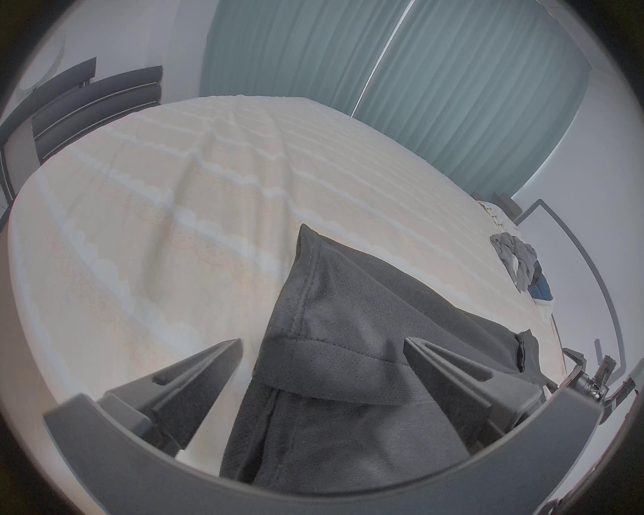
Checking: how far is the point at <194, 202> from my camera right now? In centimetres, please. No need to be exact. 13
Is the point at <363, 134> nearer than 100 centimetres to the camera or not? yes
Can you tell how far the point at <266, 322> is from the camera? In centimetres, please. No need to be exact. 10
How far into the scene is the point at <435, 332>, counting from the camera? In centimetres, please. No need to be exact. 13
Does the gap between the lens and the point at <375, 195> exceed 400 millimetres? no
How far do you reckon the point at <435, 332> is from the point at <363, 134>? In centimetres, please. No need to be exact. 73
